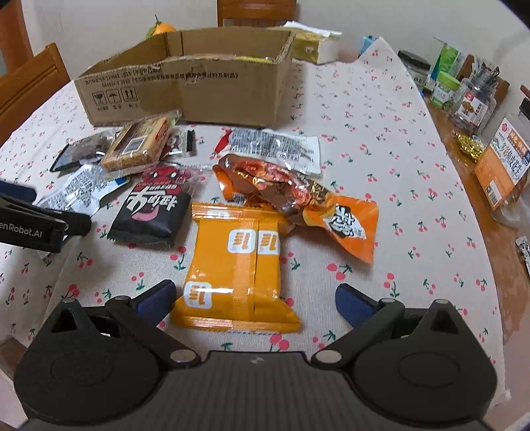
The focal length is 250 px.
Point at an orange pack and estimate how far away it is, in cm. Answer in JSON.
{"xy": [235, 265], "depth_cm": 13.2}
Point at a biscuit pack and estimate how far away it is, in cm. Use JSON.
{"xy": [139, 146], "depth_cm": 18.9}
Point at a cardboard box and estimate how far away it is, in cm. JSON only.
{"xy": [185, 90], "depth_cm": 21.6}
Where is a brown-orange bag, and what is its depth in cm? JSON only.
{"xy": [291, 196], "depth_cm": 16.8}
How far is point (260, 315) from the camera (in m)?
0.126
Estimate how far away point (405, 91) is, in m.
0.316
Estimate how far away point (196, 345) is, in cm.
13.1
